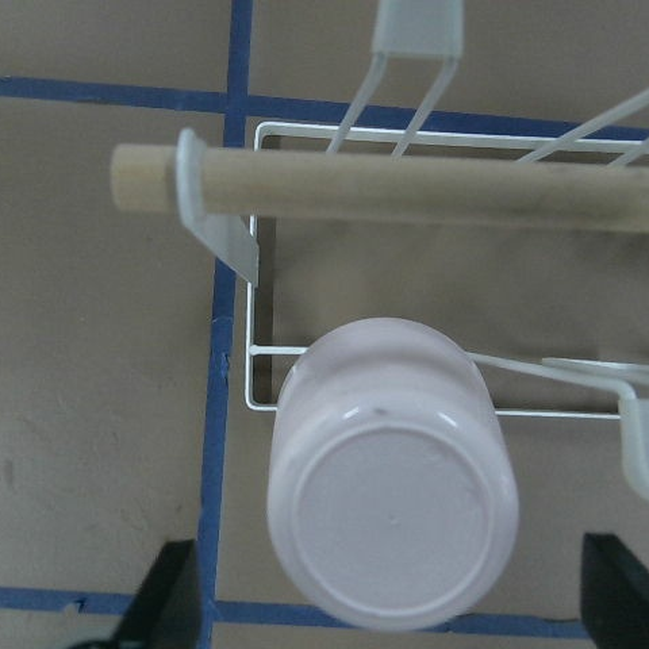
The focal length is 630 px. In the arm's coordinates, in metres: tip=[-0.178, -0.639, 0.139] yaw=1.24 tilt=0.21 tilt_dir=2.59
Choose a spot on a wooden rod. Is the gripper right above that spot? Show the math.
Wooden rod: at (245, 181)
Where the gripper would land: (385, 550)
Offset right in the picture ≈ -0.030 m
Offset up in the picture ≈ 0.083 m
Picture right, in the arm's axes = (cos(yaw), sin(yaw)) = (cos(1.24), sin(1.24)) = (0.325, 0.946)
Picture up, in the arm's axes = (-sin(yaw), cos(yaw)) = (-0.946, 0.325)
Move = offset right * picture right + offset up * picture up = -0.030 * (0.325, 0.946) + 0.083 * (-0.946, 0.325) = (-0.088, -0.001) m
Target = tip + move = (-0.178, -0.639) + (-0.088, -0.001) = (-0.266, -0.640) m
Length of the move = sqrt((-0.088)^2 + (-0.001)^2) = 0.088 m
Lined up (within 0.02 m)? 0.088 >= 0.02, so no
